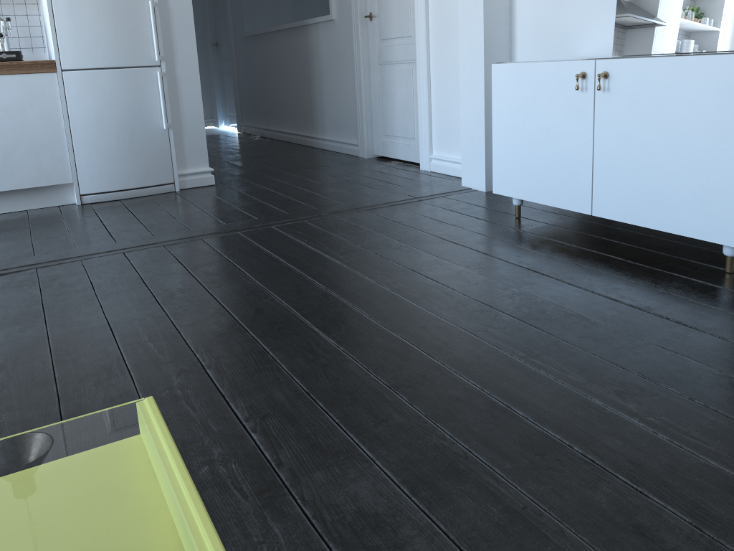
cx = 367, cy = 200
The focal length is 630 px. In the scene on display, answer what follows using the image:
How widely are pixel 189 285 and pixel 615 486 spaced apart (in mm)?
1622

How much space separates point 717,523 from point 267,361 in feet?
3.48

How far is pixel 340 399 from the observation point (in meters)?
1.47

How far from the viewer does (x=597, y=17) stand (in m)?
3.05

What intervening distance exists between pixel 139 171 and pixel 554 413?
130 inches

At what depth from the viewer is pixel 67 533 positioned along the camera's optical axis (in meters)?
8.14

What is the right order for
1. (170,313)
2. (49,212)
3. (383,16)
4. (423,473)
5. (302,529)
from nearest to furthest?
(302,529), (423,473), (170,313), (49,212), (383,16)

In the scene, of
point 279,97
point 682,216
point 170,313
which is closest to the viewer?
point 170,313

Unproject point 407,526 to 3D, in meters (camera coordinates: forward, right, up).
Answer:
(1.05, 0.07, -0.54)

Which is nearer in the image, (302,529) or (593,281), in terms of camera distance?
(302,529)

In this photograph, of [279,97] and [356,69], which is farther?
[279,97]

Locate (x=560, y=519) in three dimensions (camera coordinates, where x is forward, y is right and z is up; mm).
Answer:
(1053, 322, -532)

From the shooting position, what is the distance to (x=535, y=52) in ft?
11.3

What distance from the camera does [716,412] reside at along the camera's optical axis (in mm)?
1338

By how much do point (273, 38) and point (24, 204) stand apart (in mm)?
3511

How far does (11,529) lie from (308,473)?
863cm

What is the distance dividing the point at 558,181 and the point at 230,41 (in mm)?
6051

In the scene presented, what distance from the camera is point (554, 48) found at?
3.31 meters

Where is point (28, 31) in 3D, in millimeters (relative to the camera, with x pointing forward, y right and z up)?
(4229, -2269, 1126)

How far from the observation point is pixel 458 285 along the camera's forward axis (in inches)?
85.5

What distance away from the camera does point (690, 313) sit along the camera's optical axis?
1842 mm

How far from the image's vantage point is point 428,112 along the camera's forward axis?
4.35 metres
